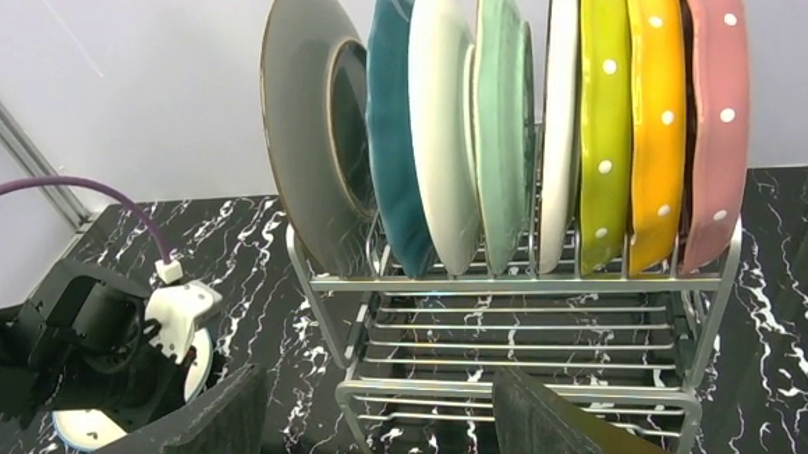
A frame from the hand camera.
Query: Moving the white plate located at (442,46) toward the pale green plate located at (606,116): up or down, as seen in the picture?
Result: down
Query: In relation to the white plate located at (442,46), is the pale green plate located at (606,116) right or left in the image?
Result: right
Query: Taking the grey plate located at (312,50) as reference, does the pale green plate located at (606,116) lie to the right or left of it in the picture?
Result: right
